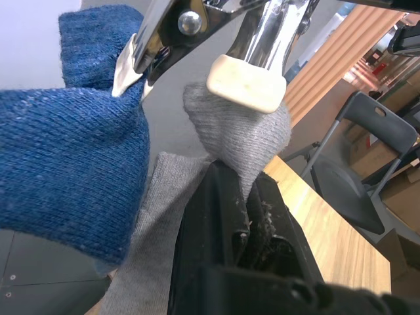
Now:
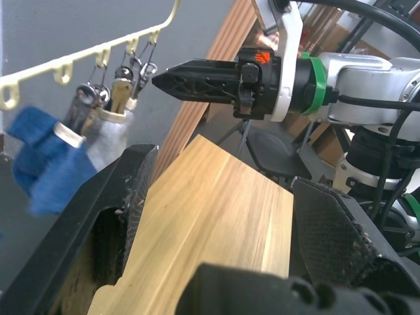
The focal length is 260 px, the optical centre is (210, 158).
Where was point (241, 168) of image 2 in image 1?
[323, 208]
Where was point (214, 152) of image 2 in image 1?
[290, 178]
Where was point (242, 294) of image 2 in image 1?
on the gripper
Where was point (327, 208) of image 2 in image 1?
on the gripper
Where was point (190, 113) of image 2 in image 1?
hidden
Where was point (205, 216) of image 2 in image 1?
hidden
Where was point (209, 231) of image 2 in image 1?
hidden
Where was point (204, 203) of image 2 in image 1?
hidden
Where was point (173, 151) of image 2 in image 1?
hidden
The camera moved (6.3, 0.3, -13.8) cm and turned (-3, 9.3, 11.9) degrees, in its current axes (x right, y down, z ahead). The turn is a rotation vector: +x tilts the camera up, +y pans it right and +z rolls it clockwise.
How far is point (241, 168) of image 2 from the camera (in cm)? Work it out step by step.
Match in image 1: (323, 208)
Lens distortion: small
With the camera's turn undone = (323, 208) rotated by (3, -9.3, -11.9) degrees = (281, 173)
Disparity in x = 281 − 241 = 40 px
Pixels from centre = 281 − 210 = 71 px
Depth = (focal length × move right − pixels from centre × move ahead) / disparity = (260 × 6.3 − 71 × (-13.8)) / 40 = (1638 − (-979.8)) / 40 = 2617.8 / 40 = 65.4 cm
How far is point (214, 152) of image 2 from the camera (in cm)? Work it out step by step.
Match in image 1: (290, 178)
Lens distortion: small
With the camera's turn undone = (290, 178) rotated by (3, -9.3, -11.9) degrees = (247, 152)
Disparity in x = 247 − 214 = 33 px
Pixels from centre = 247 − 210 = 37 px
Depth = (focal length × move right − pixels from centre × move ahead) / disparity = (260 × 6.3 − 37 × (-13.8)) / 33 = (1638 − (-510.6)) / 33 = 2148.6 / 33 = 65.1 cm
